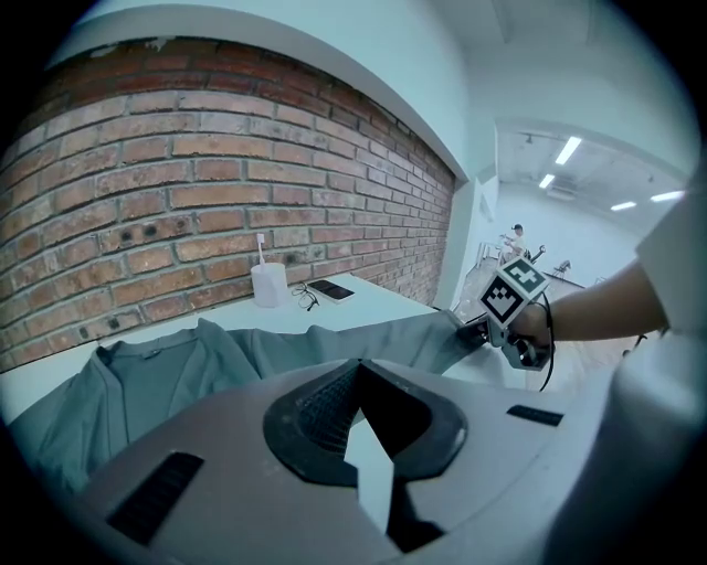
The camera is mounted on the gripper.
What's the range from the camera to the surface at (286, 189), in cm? 39.8
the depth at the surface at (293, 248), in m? 0.468
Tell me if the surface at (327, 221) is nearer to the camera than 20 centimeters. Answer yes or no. no
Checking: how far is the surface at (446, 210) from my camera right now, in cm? 129.5
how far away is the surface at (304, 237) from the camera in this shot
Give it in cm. 48.3
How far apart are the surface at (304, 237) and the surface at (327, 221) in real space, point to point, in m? 0.100
